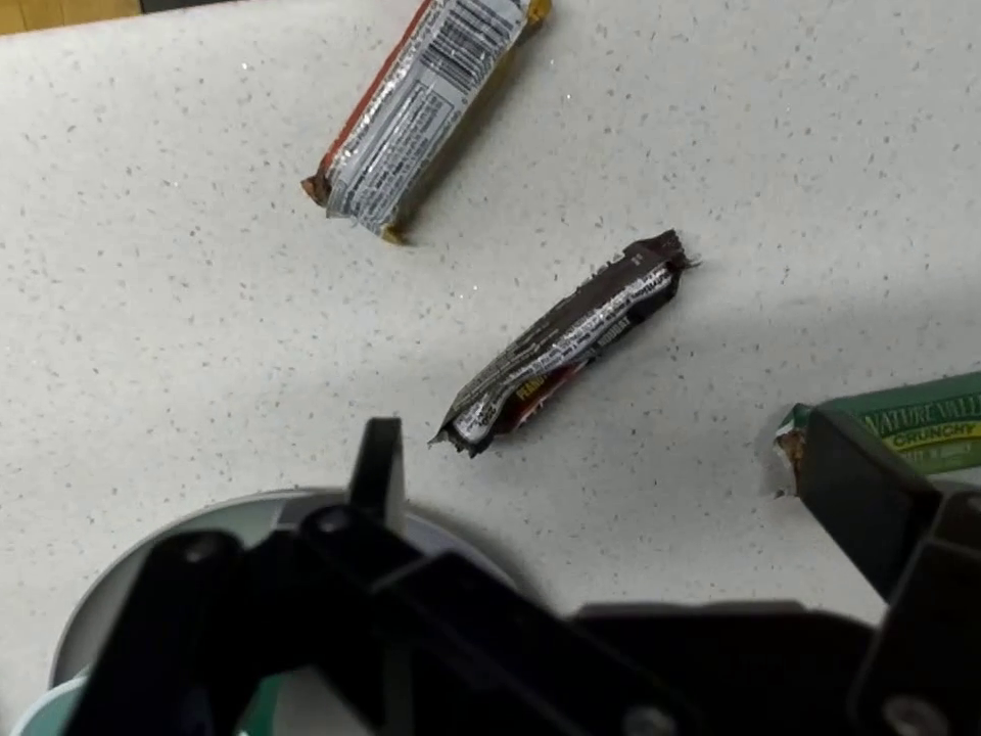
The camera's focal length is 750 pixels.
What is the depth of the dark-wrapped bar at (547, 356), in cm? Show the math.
Physical size: about 13.5 cm
Edges: (446, 442), (682, 244)
Apparent size = sqrt((682 - 446)^2 + (442 - 244)^2) = 308 px
Depth = focal length * physical size / apparent size = 750 * 13.5 / 308 = 32.9 cm
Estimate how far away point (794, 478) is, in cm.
34.5
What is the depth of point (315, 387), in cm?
35.2
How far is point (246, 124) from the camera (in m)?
0.322
